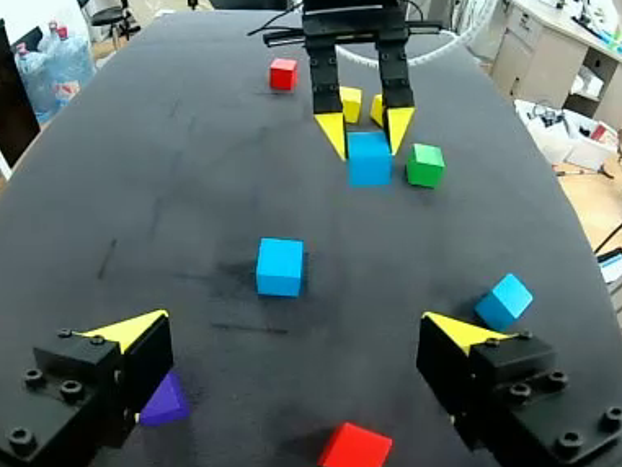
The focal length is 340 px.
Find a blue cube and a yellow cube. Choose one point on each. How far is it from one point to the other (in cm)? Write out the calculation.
Blue cube: at (279, 265), depth ≈ 23.0 cm
Yellow cube: at (351, 95), depth ≈ 38.5 cm
Difference in the image plane ≈ 17.9 cm
Depth difference = 38.5 − 23.0 = 15.5 cm
Straight-line distance = √(difference in the image plane² + depth difference²) = √(17.9² + 15.5²) = 23.7 cm
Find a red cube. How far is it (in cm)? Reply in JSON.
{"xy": [355, 453], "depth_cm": 14.5}
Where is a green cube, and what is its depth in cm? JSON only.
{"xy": [428, 160], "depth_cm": 31.4}
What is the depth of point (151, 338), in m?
0.089
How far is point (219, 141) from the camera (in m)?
0.362
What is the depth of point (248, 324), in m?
0.228
